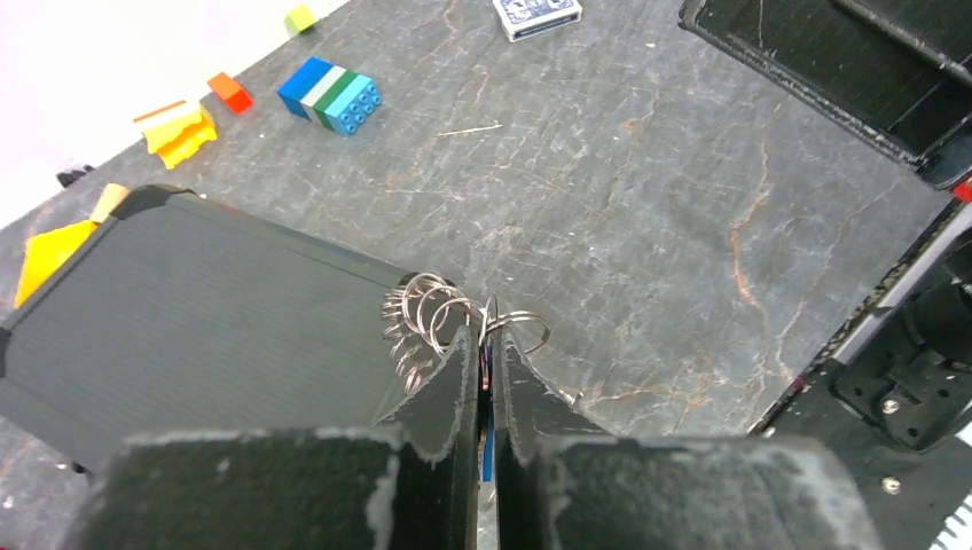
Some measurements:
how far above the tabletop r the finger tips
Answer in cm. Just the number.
26.4

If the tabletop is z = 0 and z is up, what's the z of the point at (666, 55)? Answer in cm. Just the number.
0.0

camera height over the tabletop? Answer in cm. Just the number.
40.4

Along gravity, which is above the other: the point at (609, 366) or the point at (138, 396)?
point at (138, 396)

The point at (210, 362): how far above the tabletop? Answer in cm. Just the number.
10.3

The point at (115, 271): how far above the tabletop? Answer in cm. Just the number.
10.3

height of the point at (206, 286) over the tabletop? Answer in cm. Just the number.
10.1

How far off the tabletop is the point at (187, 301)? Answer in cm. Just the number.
10.2

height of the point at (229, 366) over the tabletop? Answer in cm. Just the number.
10.3

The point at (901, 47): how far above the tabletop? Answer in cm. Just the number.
30.1

